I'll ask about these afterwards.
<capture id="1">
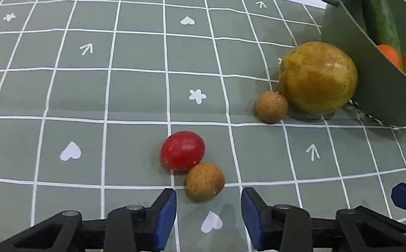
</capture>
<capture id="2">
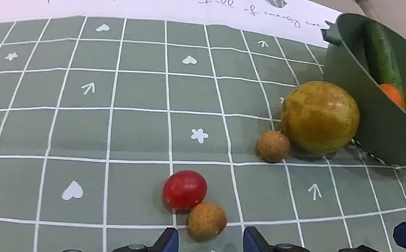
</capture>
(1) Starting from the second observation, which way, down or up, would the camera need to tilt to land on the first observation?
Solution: down
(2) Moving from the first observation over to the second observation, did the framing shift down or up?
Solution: up
